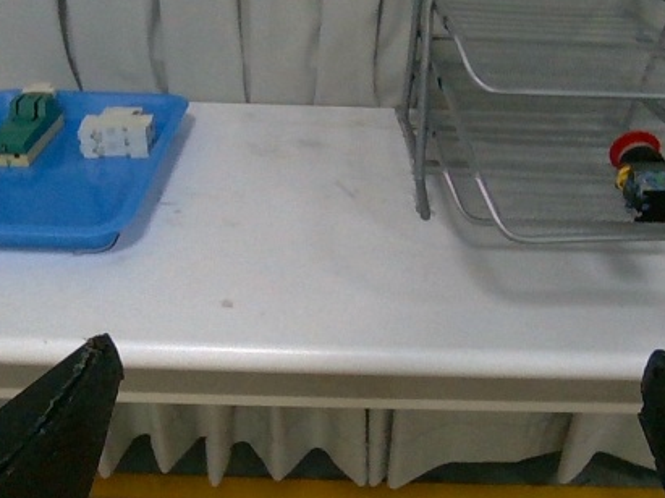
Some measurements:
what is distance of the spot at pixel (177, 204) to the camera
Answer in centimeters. 62.4cm.
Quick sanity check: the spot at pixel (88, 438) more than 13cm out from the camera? Nope.
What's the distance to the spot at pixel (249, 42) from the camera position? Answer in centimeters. 78.7cm.
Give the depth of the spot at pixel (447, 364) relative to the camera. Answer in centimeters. 46.9cm.
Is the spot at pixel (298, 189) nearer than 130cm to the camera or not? Yep.
